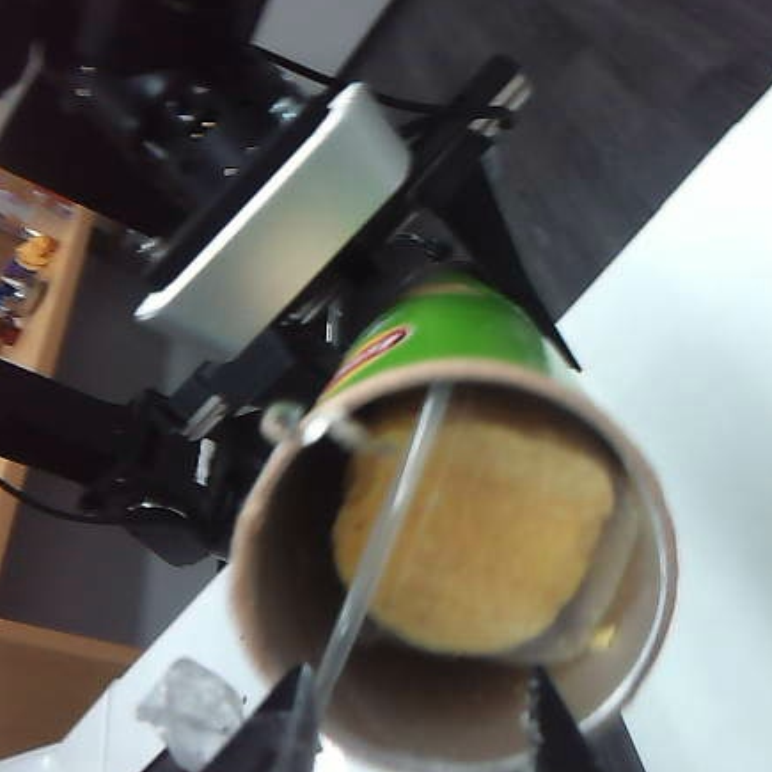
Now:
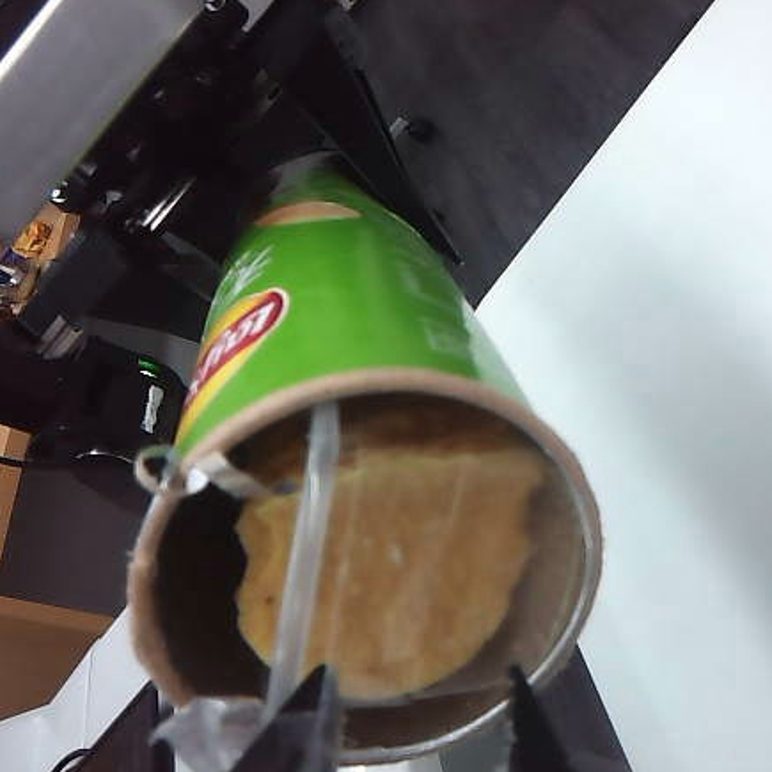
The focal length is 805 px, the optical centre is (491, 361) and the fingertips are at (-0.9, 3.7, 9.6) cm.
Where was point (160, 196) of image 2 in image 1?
[314, 294]
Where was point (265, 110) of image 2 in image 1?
[408, 223]
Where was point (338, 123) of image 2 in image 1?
[473, 237]
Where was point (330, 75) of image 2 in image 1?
[475, 200]
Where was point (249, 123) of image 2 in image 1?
[396, 235]
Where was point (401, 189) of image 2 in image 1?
[519, 282]
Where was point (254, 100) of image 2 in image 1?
[404, 217]
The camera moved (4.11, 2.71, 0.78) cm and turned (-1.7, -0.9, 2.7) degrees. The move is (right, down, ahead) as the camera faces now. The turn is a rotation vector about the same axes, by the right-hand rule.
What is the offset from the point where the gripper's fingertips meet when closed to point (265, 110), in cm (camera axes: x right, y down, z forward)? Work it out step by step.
Same point in image 1: (408, 223)
Lens distortion: small
Corrected for the turn = (408, 223) rotated by (1.7, 0.9, -2.7) degrees = (413, 202)
Parallax in x = 413 − 265 = 148 px
Pixels from centre = 413 − 491 = -78 px
Depth = (focal length × move right − pixels from centre × move ahead) / parallax = (805 × 4.11 − (-78) × 0.78) / 148 = (3308.55 − (-60.84)) / 148 = 3369.39 / 148 = 22.8 cm
Right of the camera = (x − centre x) × depth / focal length = (265 − 491) × 22.8 / 805 = -6.4 cm
Down from the camera = (y − centre y) × depth / focal length = (110 − 361) × 22.8 / 805 = -7.1 cm
From the fingertips = (right, down, depth) − fingertips = (-6.4, -7.1, 22.8) − (-0.9, 3.7, 9.6) = (-5.5, -10.8, 13.2) cm
Between the fingers? no
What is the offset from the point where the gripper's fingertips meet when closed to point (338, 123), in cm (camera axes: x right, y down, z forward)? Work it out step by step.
Same point in image 1: (473, 237)
Lens distortion: small
Corrected for the turn = (473, 237) rotated by (1.7, 0.9, -2.7) degrees = (479, 213)
Parallax in x = 479 − 338 = 141 px
Pixels from centre = 479 − 491 = -12 px
Depth = (focal length × move right − pixels from centre × move ahead) / parallax = (805 × 4.11 − (-12) × 0.78) / 141 = (3308.55 − (-9.36)) / 141 = 3317.91 / 141 = 23.5 cm
Right of the camera = (x − centre x) × depth / focal length = (338 − 491) × 23.5 / 805 = -4.5 cm
Down from the camera = (y − centre y) × depth / focal length = (123 − 361) × 23.5 / 805 = -6.9 cm
From the fingertips = (right, down, depth) − fingertips = (-4.5, -6.9, 23.5) − (-0.9, 3.7, 9.6) = (-3.6, -10.6, 13.9) cm
Between the fingers? no
